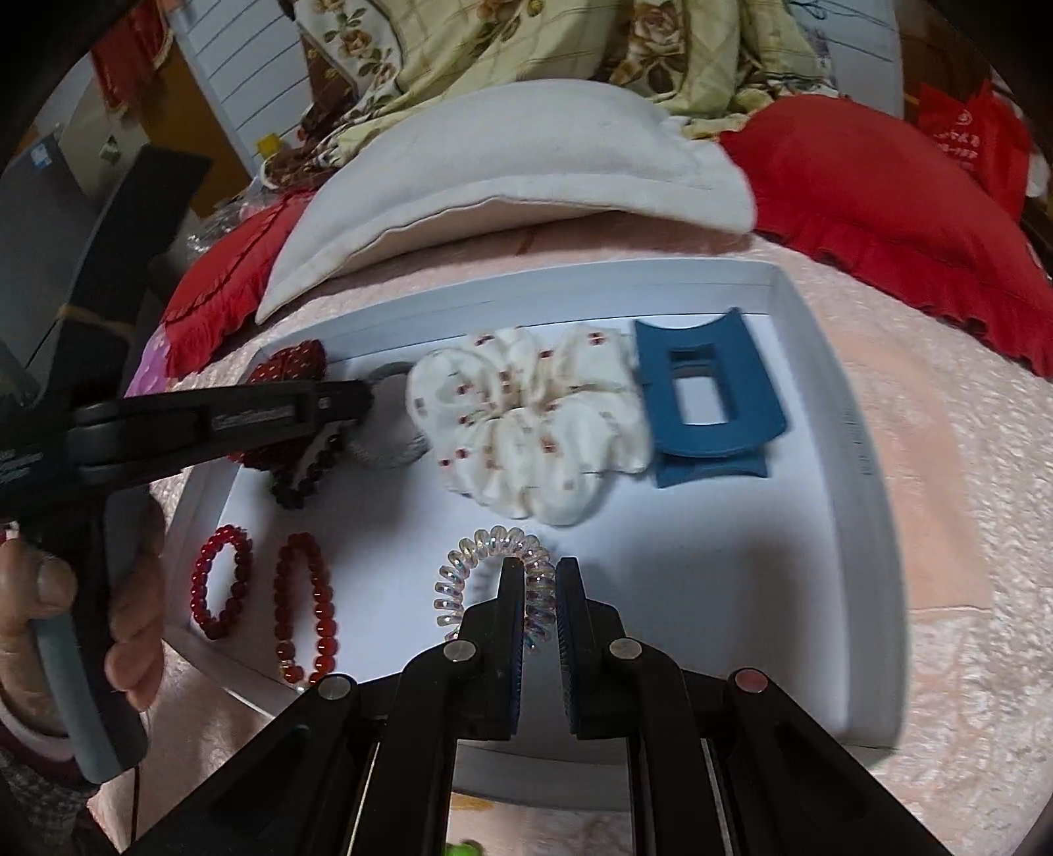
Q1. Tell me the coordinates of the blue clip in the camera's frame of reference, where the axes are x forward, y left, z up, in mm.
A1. (123, -51, 5)

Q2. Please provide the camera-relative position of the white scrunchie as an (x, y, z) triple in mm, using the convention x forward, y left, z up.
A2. (139, 2, 15)

